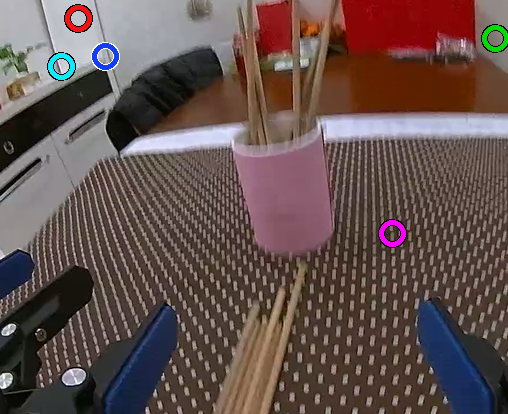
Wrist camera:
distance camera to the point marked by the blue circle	1449 mm
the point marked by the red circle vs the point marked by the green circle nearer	the point marked by the green circle
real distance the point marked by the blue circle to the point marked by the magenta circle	1586 mm
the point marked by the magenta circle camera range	318 mm
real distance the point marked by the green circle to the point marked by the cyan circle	1939 mm
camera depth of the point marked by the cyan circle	1519 mm
